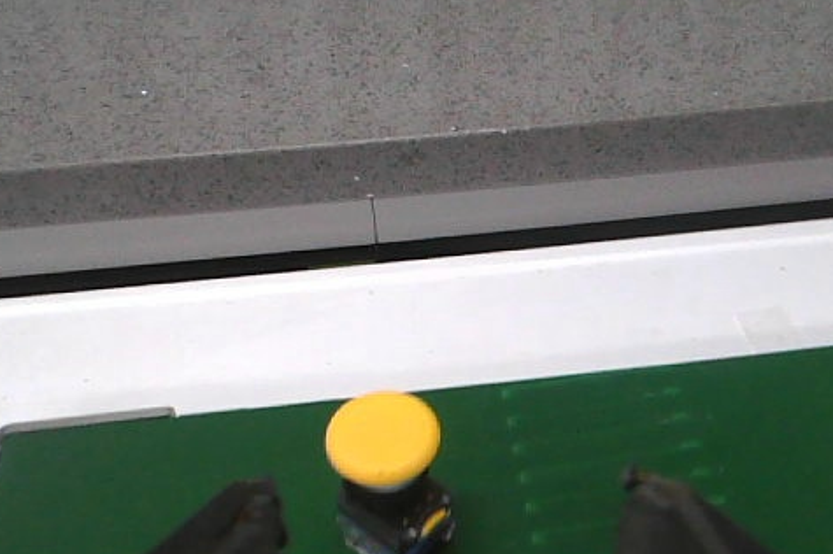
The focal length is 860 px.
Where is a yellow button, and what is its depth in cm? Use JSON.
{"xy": [383, 437], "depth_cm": 29.2}
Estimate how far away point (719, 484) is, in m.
0.35
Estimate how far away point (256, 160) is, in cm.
48.5
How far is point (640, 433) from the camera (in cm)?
37.4
